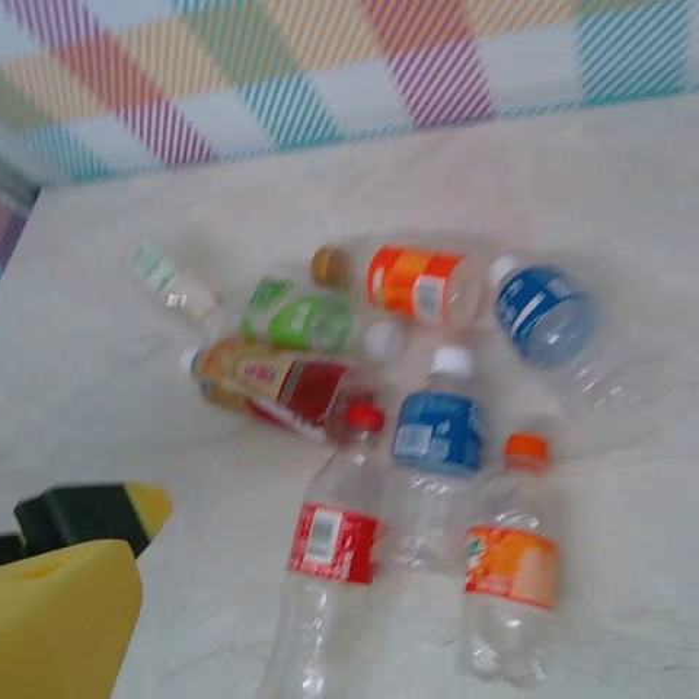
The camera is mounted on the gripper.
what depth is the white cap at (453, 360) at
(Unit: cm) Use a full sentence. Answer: From where the picture was taken, the white cap at (453, 360) is about 42.3 centimeters away.
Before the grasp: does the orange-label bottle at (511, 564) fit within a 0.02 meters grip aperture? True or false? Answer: false
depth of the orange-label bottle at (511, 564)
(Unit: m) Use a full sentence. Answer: The z-distance from the camera to the orange-label bottle at (511, 564) is 0.347 meters.
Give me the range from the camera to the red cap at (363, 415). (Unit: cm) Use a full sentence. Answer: From the lens, the red cap at (363, 415) is about 43.1 centimeters away.
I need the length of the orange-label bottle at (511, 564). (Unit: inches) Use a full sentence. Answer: Taking its longest dimension, the orange-label bottle at (511, 564) measures about 2.2 inches.
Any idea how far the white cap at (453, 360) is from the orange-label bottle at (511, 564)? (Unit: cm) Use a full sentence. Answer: The straight-line distance between the white cap at (453, 360) and the orange-label bottle at (511, 564) is 14.8 centimeters.
